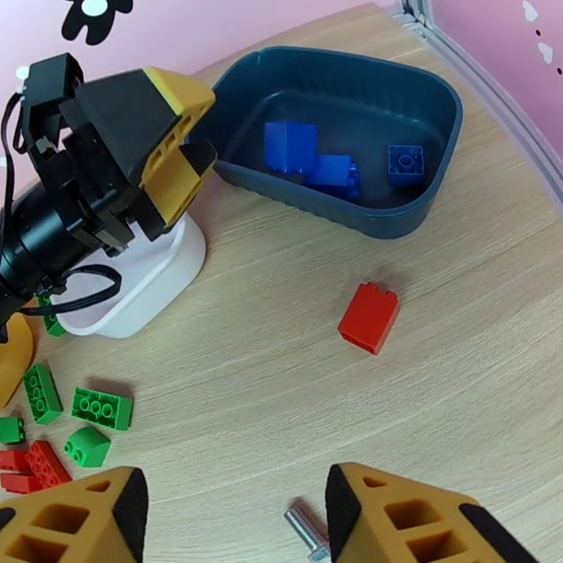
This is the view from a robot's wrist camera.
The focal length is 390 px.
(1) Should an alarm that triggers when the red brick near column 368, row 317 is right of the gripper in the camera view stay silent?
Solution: no
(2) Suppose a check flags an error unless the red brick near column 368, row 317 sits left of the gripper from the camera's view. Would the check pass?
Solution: no
